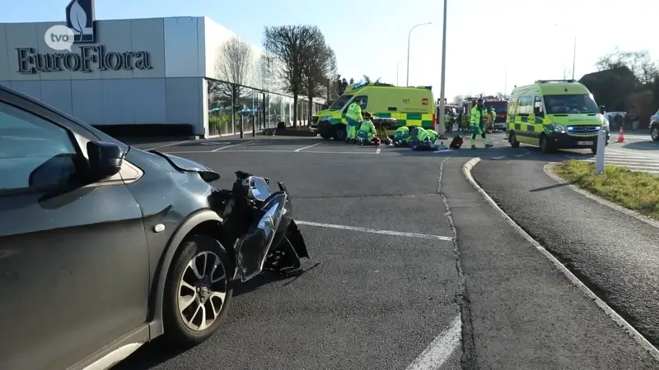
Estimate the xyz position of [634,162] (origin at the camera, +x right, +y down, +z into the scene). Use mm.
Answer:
(8822, -655, 15406)

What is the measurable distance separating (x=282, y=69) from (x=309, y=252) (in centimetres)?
3354

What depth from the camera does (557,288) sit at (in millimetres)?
4461

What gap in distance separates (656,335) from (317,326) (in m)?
2.26

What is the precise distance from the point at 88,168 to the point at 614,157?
17744 mm

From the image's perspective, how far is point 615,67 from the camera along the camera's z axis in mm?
62094

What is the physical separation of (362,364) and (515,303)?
1.56m

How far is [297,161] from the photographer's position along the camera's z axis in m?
14.6

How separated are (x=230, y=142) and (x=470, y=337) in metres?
20.5

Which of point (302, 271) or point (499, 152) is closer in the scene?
point (302, 271)

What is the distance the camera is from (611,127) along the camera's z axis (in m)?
44.7

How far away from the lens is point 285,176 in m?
11.6

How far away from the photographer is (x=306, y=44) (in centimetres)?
3628

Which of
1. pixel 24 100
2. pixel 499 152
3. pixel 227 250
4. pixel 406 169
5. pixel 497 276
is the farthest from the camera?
pixel 499 152

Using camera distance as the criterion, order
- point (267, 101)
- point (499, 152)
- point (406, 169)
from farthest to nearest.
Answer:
point (267, 101)
point (499, 152)
point (406, 169)

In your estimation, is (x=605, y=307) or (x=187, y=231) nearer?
(x=187, y=231)

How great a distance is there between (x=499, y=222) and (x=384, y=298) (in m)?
3.20

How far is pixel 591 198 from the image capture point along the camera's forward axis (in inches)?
342

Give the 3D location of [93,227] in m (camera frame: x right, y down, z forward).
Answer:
(-1.17, 0.21, 2.65)

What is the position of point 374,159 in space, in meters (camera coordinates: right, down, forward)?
(1.25, -0.72, 14.84)

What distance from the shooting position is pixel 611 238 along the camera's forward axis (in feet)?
19.7

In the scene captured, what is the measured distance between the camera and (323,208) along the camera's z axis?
803cm

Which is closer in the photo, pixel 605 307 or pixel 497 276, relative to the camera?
pixel 605 307
